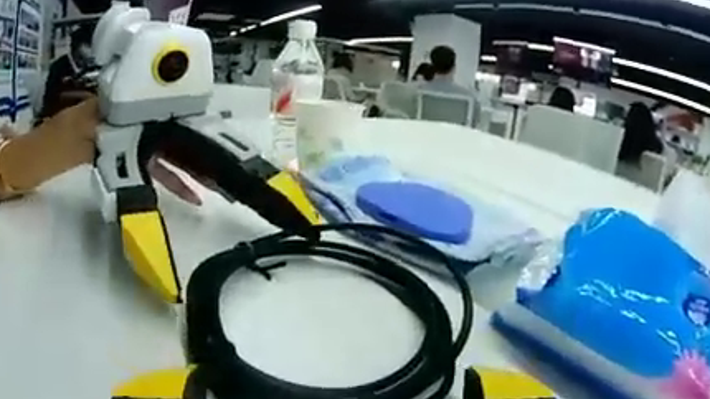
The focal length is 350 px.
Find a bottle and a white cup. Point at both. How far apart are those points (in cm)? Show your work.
Bottle: at (298, 79), depth ≈ 37.7 cm
White cup: at (326, 124), depth ≈ 33.8 cm
Gap across the image ≈ 7.2 cm
Depth gap = 37.7 − 33.8 = 3.9 cm
Straight-line distance = √(gap across the image² + depth gap²) = √(7.2² + 3.9²) = 8.2 cm
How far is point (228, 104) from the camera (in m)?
2.113
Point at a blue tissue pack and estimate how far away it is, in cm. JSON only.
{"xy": [616, 305], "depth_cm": 11.0}
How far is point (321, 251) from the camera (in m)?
0.212
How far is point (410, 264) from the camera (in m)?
0.225
